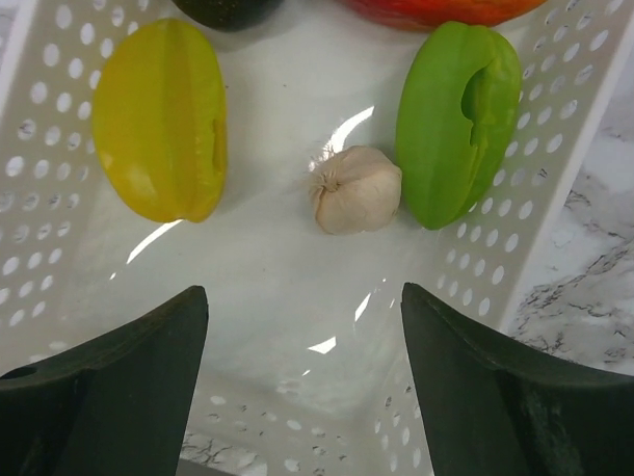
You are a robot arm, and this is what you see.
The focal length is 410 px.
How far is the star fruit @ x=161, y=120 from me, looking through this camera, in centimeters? Approximately 17.7 cm.
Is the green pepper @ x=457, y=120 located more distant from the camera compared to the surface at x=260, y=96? Nope
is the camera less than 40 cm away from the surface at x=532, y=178 Yep
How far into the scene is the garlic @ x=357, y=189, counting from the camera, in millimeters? Around 189 mm.
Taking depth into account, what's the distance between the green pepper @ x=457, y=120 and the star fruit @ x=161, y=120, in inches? About 5.2 in.
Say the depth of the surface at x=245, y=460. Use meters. Estimated at 0.183 m.
